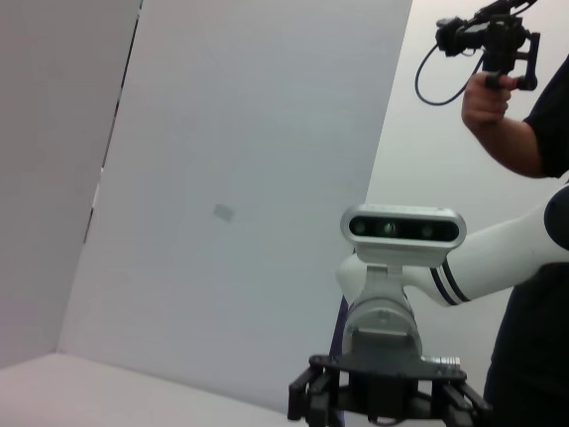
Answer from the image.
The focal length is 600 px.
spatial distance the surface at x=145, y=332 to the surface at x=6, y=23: 47.4 centimetres.
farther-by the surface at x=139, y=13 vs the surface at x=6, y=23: 28.9 centimetres.
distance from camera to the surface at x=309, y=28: 91.7 centimetres.
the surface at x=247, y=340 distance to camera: 90.0 centimetres.
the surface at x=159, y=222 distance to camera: 92.7 centimetres.
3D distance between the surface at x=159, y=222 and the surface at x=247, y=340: 22.5 centimetres.
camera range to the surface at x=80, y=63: 81.9 centimetres.
